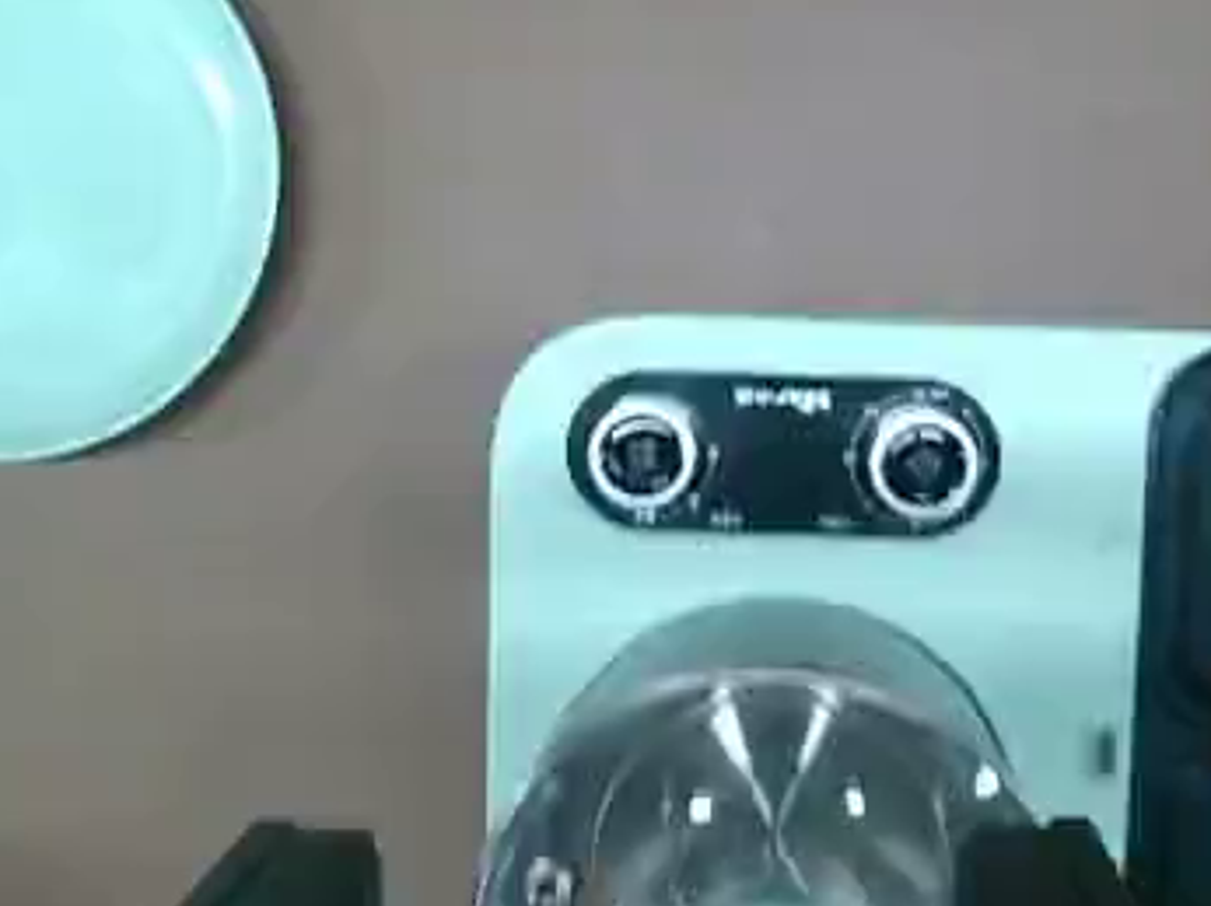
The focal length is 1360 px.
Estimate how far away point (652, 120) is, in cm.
47.9
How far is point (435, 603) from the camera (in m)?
0.491
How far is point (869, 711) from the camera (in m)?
0.337
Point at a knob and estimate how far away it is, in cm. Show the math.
Pixel: (649, 435)
Endpoints: (586, 453), (698, 453)
Size in pixels = 698 - 586 = 112 px
Actual size: about 3.5 cm
Depth = focal length * actual size / size in pixels = 1360 * 3.5 / 112 = 42.5 cm
